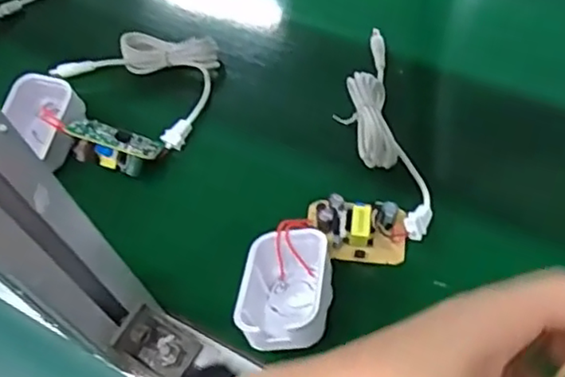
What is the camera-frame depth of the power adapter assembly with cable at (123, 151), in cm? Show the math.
Opposite edges: (14, 128), (217, 45)
Physical size across the line of sight ≈ 16.4 cm
Apparent size = sqrt((217 - 14)^2 + (128 - 45)^2) = 219 px
Focal length ≈ 640 px
Distance = focal length * physical size / apparent size = 640 * 16.4 / 219 = 47.9 cm
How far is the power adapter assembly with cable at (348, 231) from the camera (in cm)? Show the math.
Opposite edges: (386, 53), (235, 324)
Physical size across the line of sight ≈ 20.0 cm
Apparent size = sqrt((386 - 235)^2 + (324 - 53)^2) = 310 px
Distance = focal length * physical size / apparent size = 640 * 20.0 / 310 = 41.3 cm
